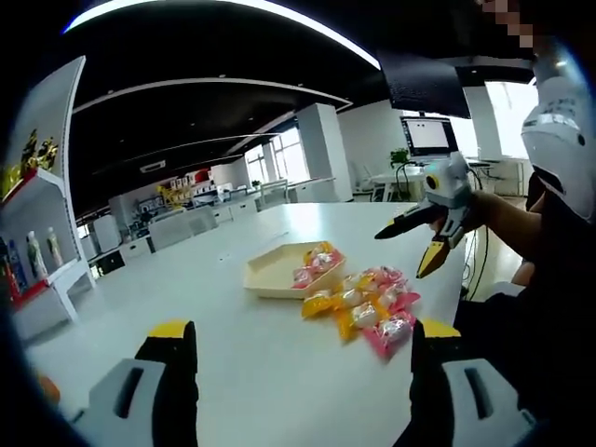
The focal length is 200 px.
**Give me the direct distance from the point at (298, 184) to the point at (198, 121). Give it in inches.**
104.3 inches

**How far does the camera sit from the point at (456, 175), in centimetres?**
22.2 centimetres

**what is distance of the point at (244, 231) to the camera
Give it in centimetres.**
87.2 centimetres

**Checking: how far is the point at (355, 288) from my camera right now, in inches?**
10.9 inches

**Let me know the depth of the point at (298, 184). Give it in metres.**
3.340 metres

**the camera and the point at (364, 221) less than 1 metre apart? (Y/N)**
Y

